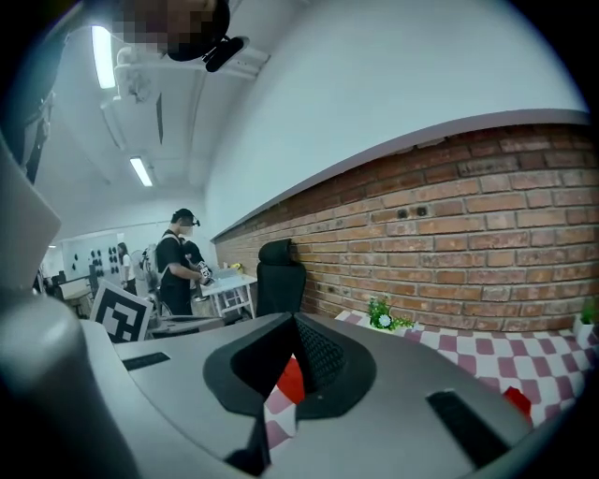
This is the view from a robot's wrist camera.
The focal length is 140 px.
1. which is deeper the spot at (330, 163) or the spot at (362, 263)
the spot at (362, 263)
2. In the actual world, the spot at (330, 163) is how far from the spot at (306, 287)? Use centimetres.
74.7 cm
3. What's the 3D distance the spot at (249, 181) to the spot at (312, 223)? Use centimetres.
67.6 cm
